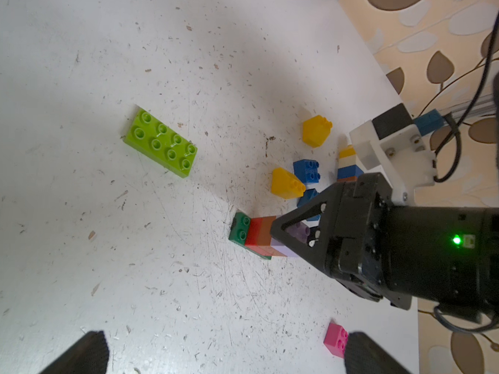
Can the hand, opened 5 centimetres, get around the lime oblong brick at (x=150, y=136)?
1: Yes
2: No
1
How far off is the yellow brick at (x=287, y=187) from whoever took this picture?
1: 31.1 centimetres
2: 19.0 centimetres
1
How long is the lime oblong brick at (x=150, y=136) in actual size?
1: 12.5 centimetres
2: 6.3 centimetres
2
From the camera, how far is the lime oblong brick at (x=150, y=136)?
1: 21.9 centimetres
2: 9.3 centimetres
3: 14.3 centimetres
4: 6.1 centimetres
1
